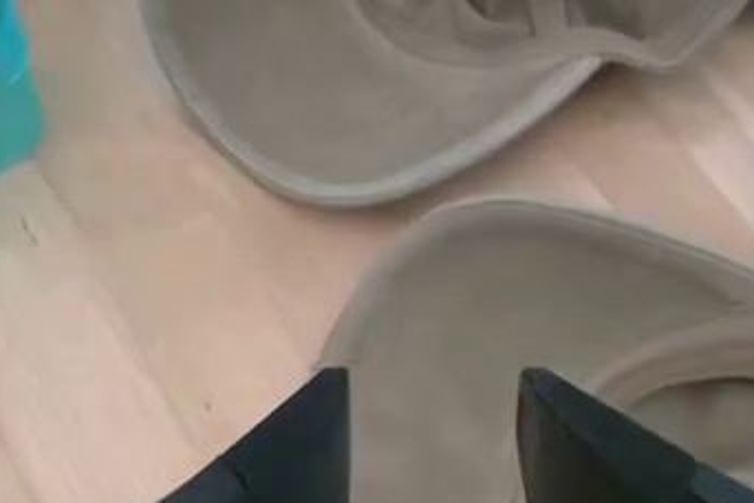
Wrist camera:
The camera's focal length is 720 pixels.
How far forward, along the gripper's axis, is the tan hat seen at (380, 27) from the tips of the jaws in meters?
0.232 m
Estimate how far the tan hat seen at (380, 27) sits to the left or right of the gripper tips. In meters, please.
0.010 m to the left
